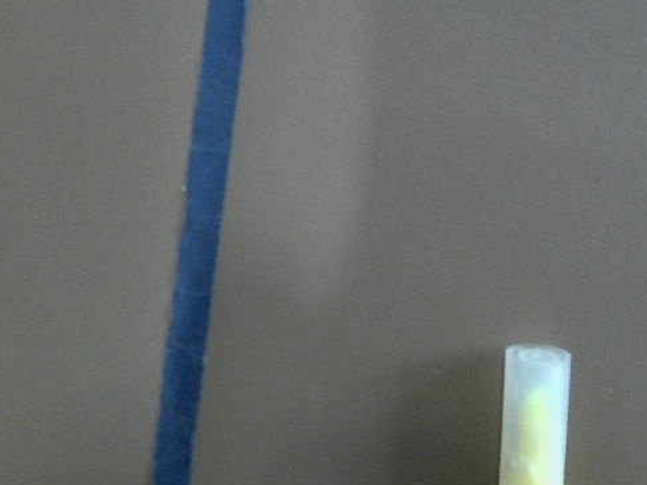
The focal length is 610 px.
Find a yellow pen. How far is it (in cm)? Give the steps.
Position in the image: (537, 369)
Opposite edges: (503, 428), (566, 431)
Size in the image = √((566 - 503)² + (431 - 428)²) = 63 px
Actual size ≈ 1.6 cm
Depth = focal length · actual size / size in the image = 610 · 1.6 / 63 = 15.5 cm
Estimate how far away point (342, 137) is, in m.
0.152
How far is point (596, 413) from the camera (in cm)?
15.7
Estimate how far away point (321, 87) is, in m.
0.151
